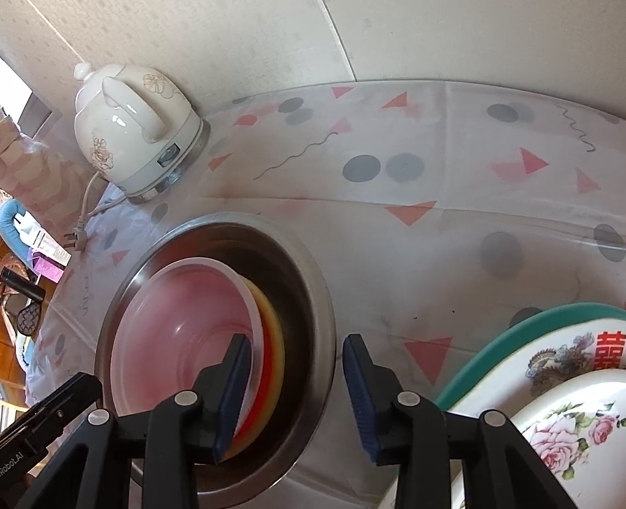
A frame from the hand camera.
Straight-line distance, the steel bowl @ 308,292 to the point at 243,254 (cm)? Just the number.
5.3
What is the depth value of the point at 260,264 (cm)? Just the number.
15.9
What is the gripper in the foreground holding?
Nothing
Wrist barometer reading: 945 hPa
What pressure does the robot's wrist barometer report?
The wrist barometer reports 945 hPa.
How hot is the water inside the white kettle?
The photo can't show the temperature of any water in the kettle.
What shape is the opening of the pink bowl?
Round
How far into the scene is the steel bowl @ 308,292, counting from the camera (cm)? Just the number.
13.5
